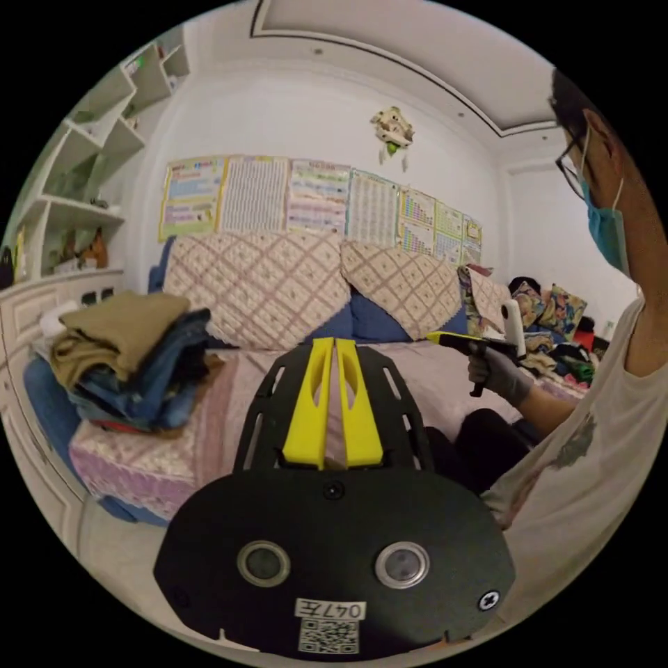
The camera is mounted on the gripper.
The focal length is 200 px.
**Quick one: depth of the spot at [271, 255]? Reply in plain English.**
The spot at [271, 255] is at a depth of 195.9 cm.

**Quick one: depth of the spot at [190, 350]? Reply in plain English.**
The spot at [190, 350] is at a depth of 107.6 cm.

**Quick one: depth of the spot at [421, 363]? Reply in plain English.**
The spot at [421, 363] is at a depth of 195.9 cm.

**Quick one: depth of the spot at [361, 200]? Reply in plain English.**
The spot at [361, 200] is at a depth of 280.6 cm.

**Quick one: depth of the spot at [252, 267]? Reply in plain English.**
The spot at [252, 267] is at a depth of 189.4 cm.

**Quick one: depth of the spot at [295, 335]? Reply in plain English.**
The spot at [295, 335] is at a depth of 200.5 cm.

